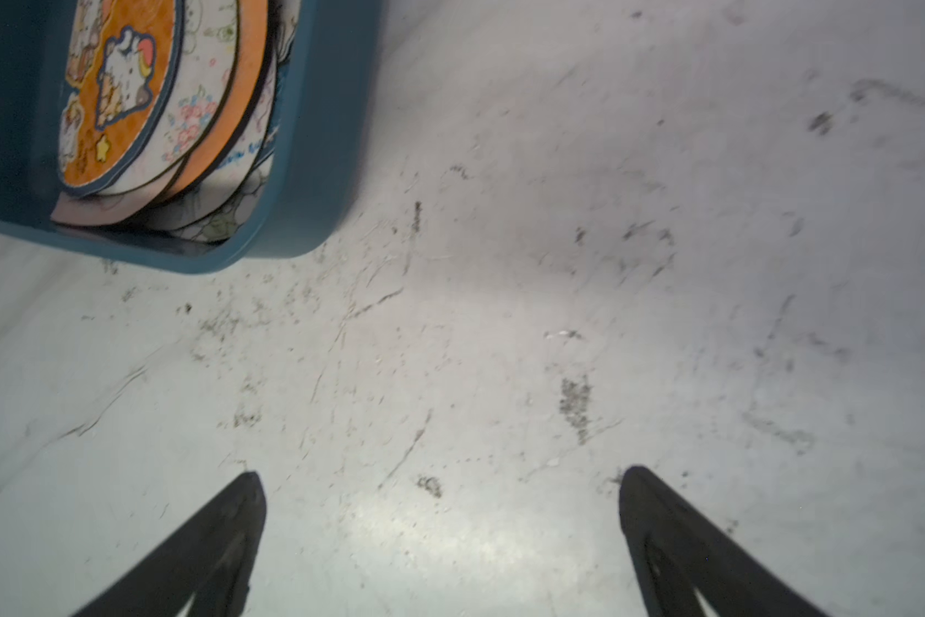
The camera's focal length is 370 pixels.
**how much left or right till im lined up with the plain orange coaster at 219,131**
Left 13.4 cm.

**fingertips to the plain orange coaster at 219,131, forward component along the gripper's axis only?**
17.4 cm.

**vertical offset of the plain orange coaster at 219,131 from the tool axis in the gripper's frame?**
Up 6.3 cm.

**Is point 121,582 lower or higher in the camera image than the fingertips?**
Lower.

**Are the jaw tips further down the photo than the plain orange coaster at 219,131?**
Yes.

